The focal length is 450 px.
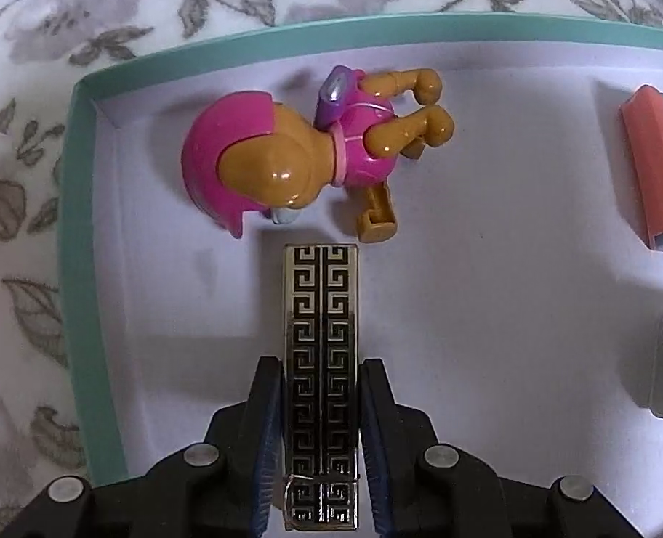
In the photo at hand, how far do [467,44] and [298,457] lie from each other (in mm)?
150

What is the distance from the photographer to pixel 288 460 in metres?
0.11

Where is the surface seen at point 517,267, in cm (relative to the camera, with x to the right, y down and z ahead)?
(6.3, 0.0, 14.3)

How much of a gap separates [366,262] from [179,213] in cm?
6.2

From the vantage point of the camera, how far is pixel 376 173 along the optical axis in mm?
125

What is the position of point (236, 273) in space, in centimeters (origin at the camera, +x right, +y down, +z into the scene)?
(-2.9, 0.1, 13.5)

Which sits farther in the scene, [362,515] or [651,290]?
[651,290]

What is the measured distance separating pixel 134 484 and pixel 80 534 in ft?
0.06

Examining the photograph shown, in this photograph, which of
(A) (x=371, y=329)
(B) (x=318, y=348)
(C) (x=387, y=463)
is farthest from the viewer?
(A) (x=371, y=329)

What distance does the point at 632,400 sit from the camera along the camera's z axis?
0.14m

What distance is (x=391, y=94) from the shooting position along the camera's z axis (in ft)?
0.43

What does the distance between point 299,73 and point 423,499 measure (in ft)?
0.44

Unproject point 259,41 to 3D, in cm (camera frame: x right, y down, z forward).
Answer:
(-2.2, -7.1, 12.6)

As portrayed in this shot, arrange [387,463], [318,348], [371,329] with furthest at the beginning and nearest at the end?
[371,329] → [318,348] → [387,463]

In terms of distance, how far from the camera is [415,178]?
5.76 inches

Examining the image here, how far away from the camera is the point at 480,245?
5.64 inches

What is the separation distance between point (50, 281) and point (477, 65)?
179 millimetres

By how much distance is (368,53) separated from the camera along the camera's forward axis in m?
0.14

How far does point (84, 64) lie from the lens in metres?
0.15

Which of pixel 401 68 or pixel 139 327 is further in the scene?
pixel 401 68

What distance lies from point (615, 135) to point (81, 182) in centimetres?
20.6

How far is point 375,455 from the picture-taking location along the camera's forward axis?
87mm
